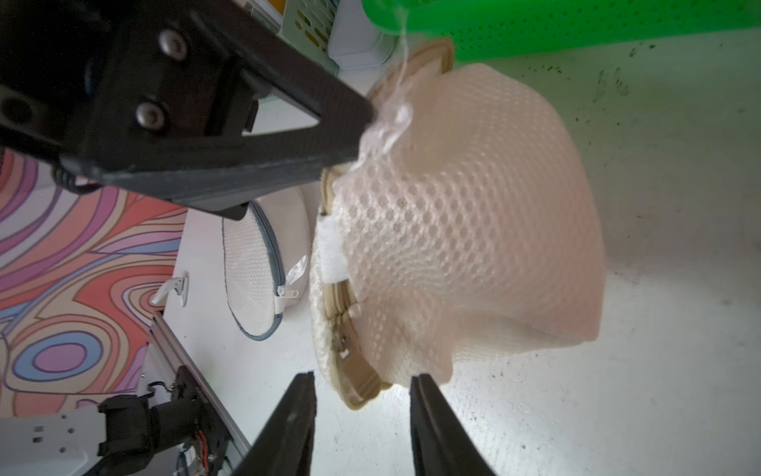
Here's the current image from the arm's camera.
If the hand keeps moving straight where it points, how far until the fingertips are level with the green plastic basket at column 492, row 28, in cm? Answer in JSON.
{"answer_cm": 17.3}
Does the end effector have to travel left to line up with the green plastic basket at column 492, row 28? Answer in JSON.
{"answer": false}
